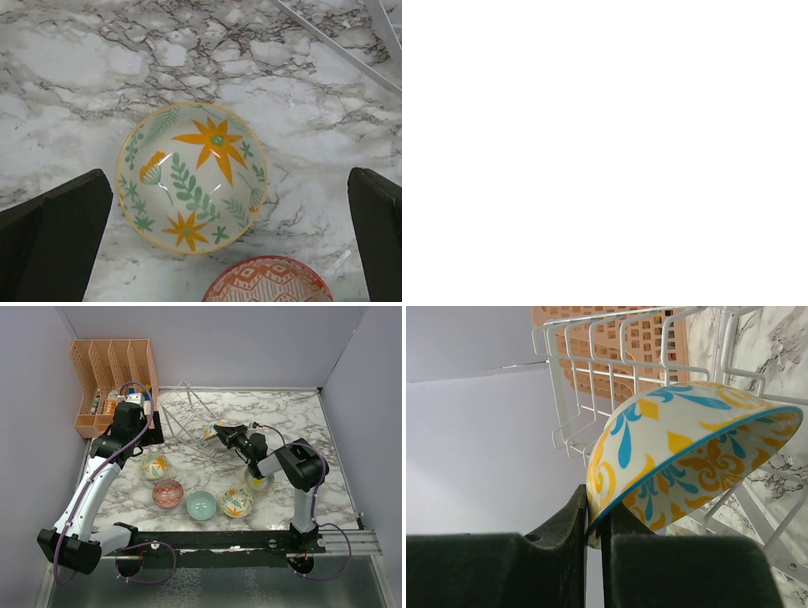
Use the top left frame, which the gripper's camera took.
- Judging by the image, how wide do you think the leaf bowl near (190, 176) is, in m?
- 0.121 m
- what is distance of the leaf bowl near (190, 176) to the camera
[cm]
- 37.4 cm
